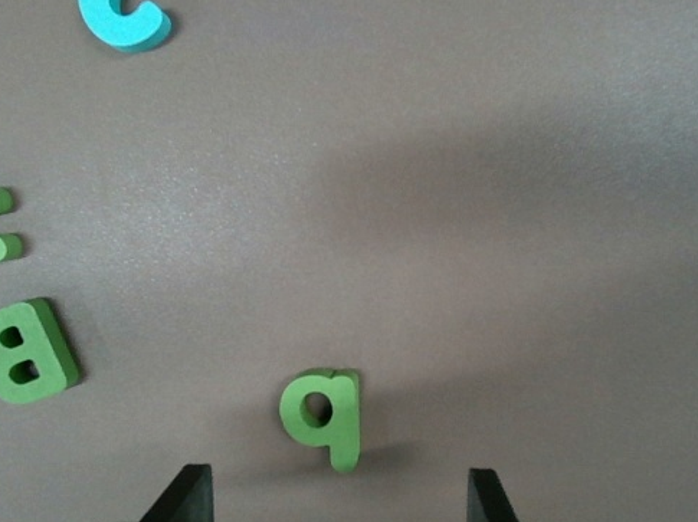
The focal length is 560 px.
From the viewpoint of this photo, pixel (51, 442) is 19.0 centimetres away.
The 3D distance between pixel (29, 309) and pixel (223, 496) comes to 8.7 centimetres.
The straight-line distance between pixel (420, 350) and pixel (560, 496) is 7.0 centimetres.
